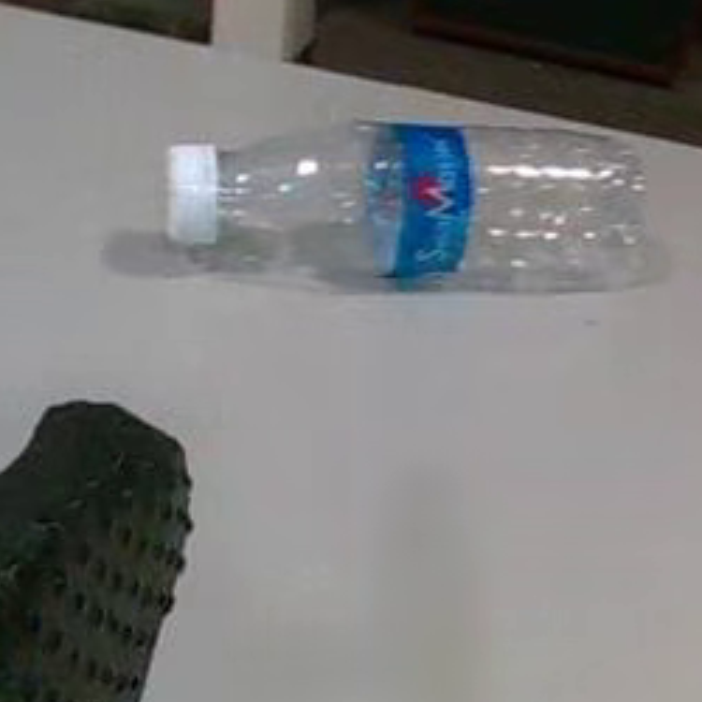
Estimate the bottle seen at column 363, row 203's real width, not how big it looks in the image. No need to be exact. 5 centimeters
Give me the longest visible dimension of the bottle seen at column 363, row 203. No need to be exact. 16 centimeters
